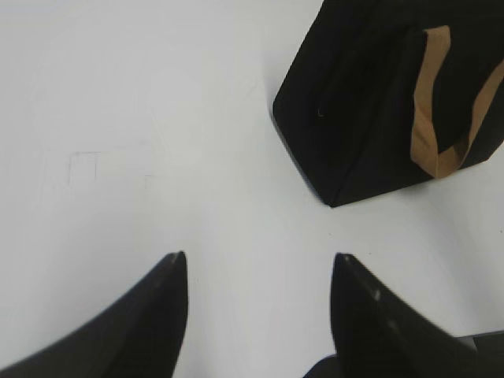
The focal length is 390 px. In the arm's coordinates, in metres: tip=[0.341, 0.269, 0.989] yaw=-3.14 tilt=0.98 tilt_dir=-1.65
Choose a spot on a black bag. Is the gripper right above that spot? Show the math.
Black bag: at (382, 67)
Going straight down, the gripper lands: below the picture
Error right in the picture ~ 0.109 m
Error up in the picture ~ 0.212 m
Picture right, in the arm's axes = (cos(yaw), sin(yaw)) = (cos(-3.14), sin(-3.14)) = (-1.000, -0.002)
Picture up, in the arm's axes = (-sin(yaw), cos(yaw)) = (0.002, -1.000)
Move = error right * picture right + error up * picture up = 0.109 * (-1.000, -0.002) + 0.212 * (0.002, -1.000) = (-0.109, -0.212) m
Goal = tip + move = (0.341, 0.269) + (-0.109, -0.212) = (0.232, 0.057) m
Length of the move = sqrt((-0.109)**2 + (-0.212)**2) = 0.238 m
Lined up (within 0.02 m)? 0.238 >= 0.02, so no
